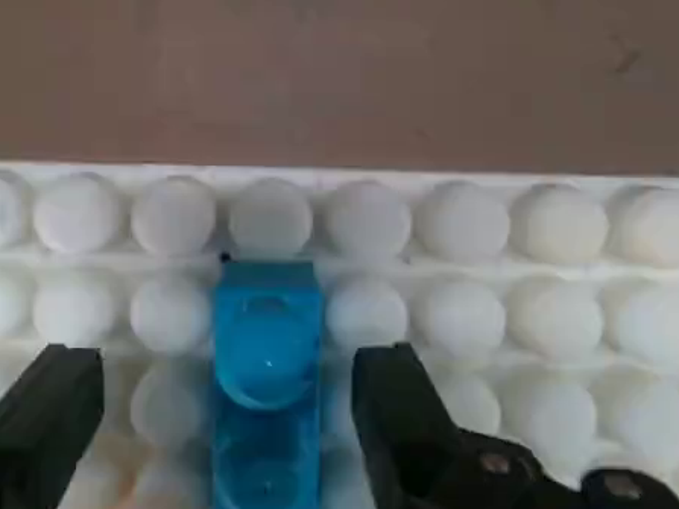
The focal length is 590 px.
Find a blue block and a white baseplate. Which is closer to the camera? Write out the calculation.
Blue block: pixel (266, 301), depth ≈ 16.0 cm
White baseplate: pixel (573, 310), depth ≈ 18.9 cm
Compare the depths: 16.0 < 18.9
Closer: blue block
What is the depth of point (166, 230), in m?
0.188
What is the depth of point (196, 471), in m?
0.195
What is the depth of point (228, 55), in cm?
22.2
